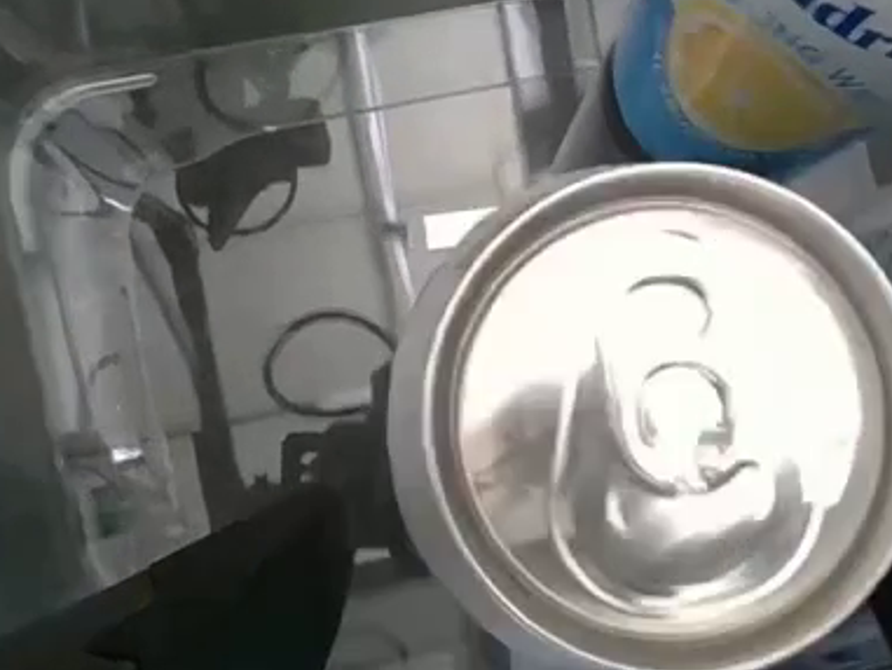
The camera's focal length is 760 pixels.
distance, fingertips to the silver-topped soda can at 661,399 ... 23 mm
